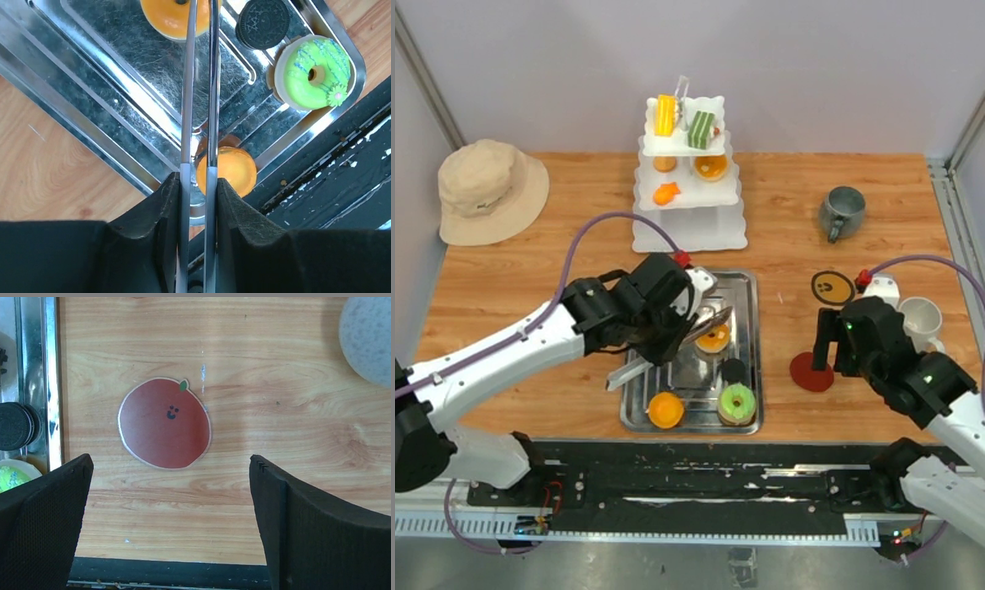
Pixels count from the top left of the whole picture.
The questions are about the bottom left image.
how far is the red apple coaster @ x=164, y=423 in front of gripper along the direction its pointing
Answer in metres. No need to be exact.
0.09 metres.
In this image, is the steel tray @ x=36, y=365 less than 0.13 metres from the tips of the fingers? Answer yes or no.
No.
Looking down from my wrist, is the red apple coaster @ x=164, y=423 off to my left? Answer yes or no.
Yes.
